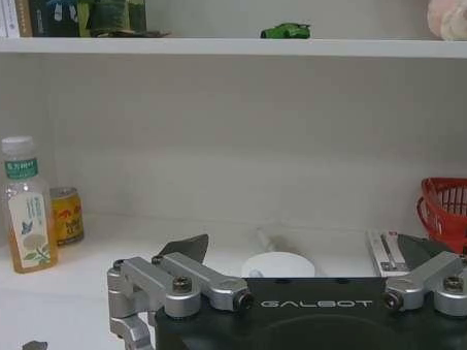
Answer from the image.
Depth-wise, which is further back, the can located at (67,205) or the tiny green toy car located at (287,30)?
The can.
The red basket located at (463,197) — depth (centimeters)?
71.5 cm.
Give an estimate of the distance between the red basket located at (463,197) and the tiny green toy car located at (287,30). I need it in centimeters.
43.0 cm.
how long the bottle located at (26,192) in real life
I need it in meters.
0.205 m.
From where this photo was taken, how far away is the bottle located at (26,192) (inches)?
23.1 in.
